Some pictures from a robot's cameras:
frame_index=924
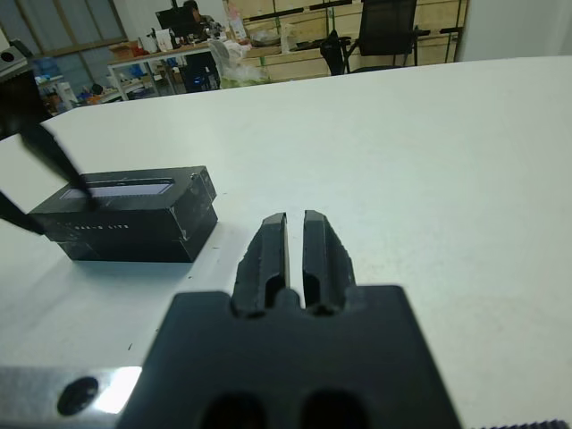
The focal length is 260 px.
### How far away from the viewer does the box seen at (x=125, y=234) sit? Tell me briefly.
Looks like 17 centimetres.

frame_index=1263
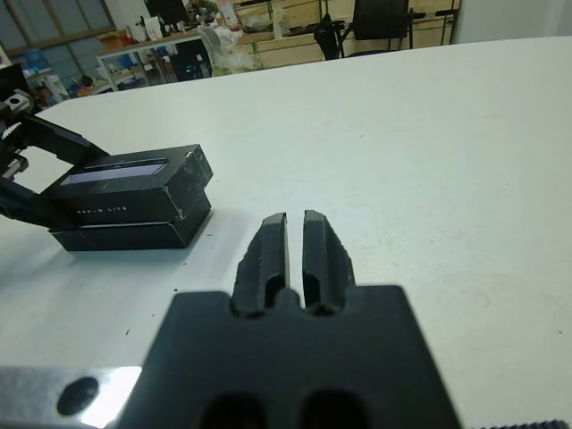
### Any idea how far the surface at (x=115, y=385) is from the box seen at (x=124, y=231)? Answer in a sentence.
They're about 9 centimetres apart.

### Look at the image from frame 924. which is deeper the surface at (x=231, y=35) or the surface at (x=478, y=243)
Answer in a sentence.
It would be the surface at (x=231, y=35).

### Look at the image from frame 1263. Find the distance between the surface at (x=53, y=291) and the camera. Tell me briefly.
17 centimetres or so.

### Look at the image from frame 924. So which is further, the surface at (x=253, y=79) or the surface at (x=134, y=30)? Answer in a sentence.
The surface at (x=134, y=30) is further away.

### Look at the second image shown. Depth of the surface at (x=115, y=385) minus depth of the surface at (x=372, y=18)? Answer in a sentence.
Depth difference is -181 centimetres.

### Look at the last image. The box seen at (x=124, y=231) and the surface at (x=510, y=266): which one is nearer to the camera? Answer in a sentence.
Pretty sure it's the surface at (x=510, y=266).

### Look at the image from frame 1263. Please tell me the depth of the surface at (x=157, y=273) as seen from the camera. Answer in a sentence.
I'd say 17 centimetres.

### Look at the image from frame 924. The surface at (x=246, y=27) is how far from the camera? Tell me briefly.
Around 244 centimetres.

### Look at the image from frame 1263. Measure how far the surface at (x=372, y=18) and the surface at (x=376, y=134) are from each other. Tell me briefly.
226 centimetres

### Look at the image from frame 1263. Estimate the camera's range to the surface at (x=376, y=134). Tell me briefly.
Roughly 27 centimetres.

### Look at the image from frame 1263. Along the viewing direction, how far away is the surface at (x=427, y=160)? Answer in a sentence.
It's 22 centimetres away.

